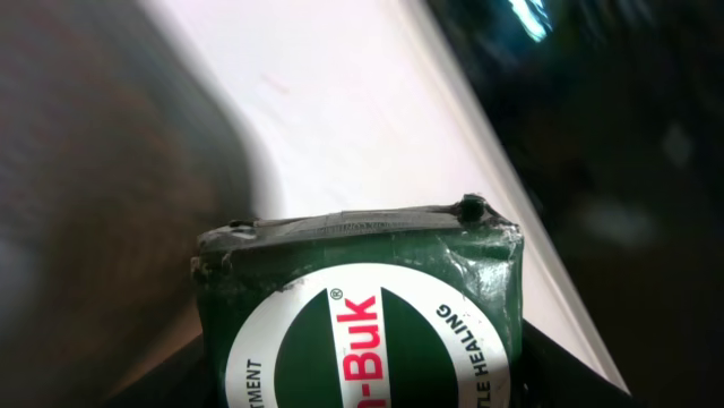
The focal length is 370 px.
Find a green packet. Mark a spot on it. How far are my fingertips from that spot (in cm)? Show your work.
Where the fingertips would meet: at (361, 334), depth ≈ 9.5 cm
Green packet: at (360, 302), depth ≈ 6.6 cm
Ahead = object depth - fingertip depth = 6.6 - 9.5 = -2.9 cm
Right of the fingertips ≈ 0.0 cm
Down from the fingertips ≈ -1.6 cm
Distance = sqrt(ahead^2 + right^2 + down^2) = sqrt((-2.9)^2 + 0.0^2 + (-1.6)^2) = 3.3 cm
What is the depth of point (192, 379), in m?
0.070
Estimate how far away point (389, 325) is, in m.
0.067
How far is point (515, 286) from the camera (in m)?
0.067
